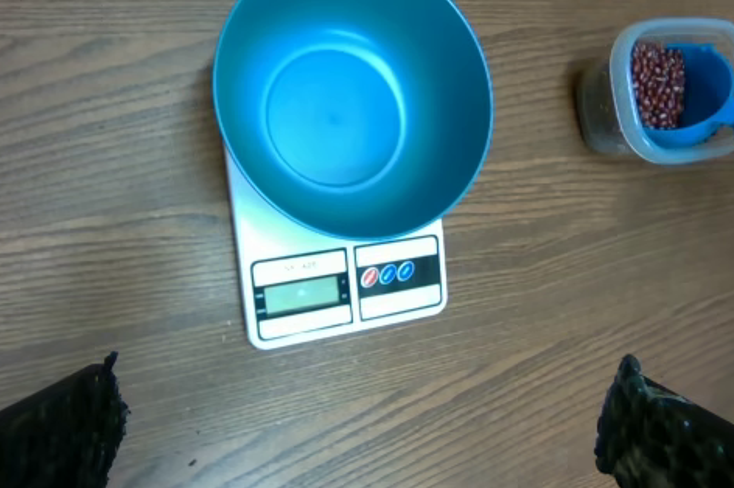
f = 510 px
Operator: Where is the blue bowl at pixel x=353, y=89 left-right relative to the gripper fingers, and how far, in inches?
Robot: 0.5 in left
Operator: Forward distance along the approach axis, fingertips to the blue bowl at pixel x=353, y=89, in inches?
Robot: around 11.2 in
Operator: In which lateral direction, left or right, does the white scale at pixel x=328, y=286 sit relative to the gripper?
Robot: left
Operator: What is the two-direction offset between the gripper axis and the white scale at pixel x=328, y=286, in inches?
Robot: 1.1 in left / 5.1 in down
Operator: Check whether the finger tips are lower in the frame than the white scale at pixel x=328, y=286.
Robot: yes
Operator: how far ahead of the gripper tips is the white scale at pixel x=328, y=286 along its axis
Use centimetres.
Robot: around 22.7 cm
